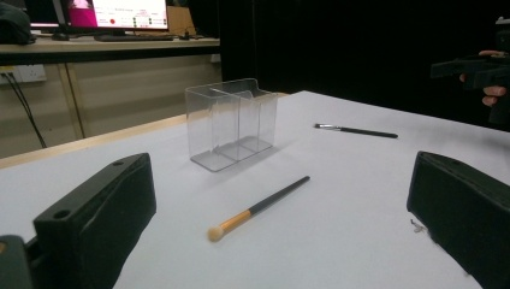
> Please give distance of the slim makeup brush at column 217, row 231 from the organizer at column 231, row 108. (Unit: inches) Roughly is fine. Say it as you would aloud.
Six inches.
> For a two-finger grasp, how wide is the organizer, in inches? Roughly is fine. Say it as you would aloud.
Five inches.
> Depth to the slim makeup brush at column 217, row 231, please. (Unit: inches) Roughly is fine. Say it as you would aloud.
Nine inches.
